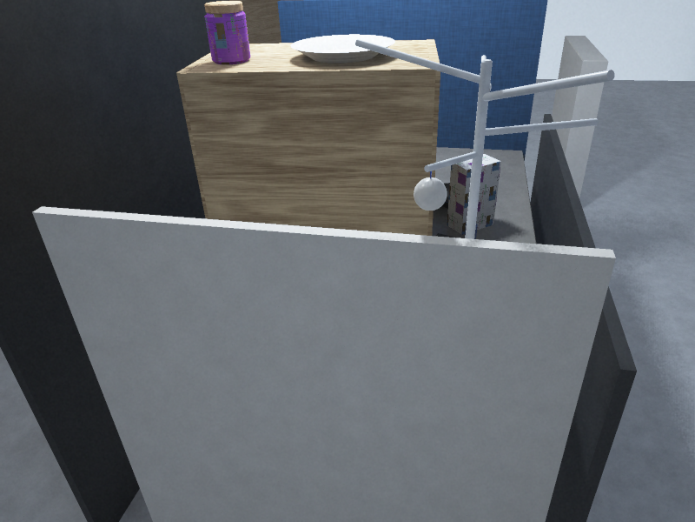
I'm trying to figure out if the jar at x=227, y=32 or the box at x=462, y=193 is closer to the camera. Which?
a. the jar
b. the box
a.
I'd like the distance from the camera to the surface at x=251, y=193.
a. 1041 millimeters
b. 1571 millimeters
a.
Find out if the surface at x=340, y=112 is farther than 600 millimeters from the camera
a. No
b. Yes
b.
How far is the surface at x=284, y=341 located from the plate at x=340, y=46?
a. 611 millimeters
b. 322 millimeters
a.
